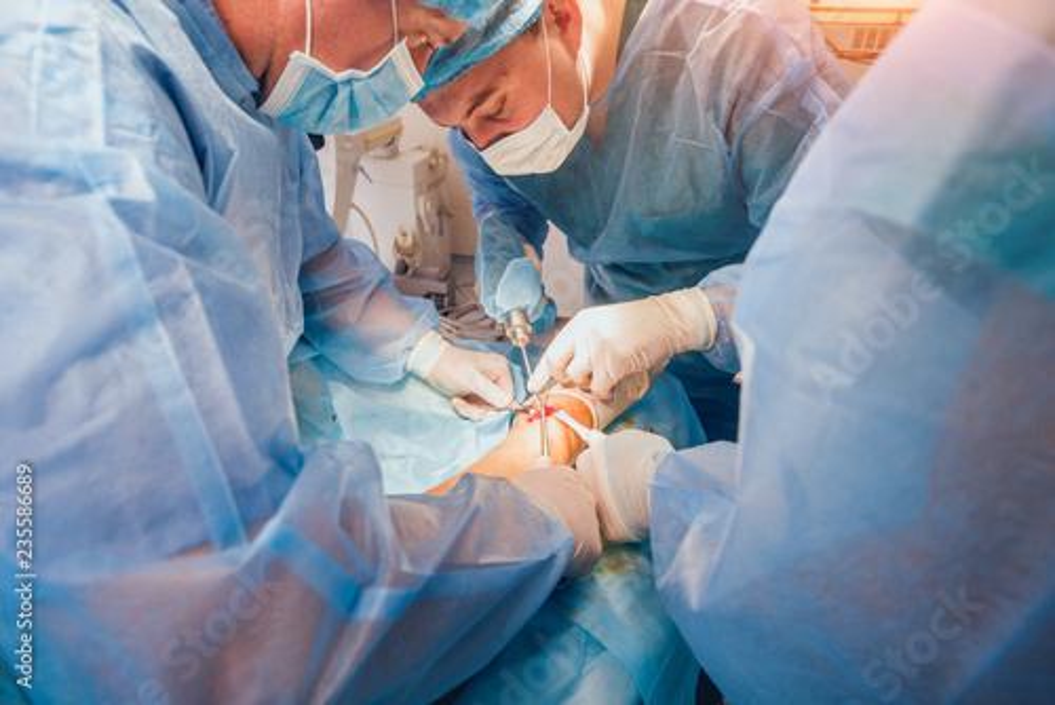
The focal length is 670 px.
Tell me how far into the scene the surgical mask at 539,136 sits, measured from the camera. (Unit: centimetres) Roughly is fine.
68 centimetres
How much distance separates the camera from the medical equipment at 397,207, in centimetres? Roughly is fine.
127 centimetres
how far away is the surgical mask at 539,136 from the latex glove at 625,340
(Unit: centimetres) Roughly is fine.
22 centimetres
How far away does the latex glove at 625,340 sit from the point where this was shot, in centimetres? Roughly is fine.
64 centimetres
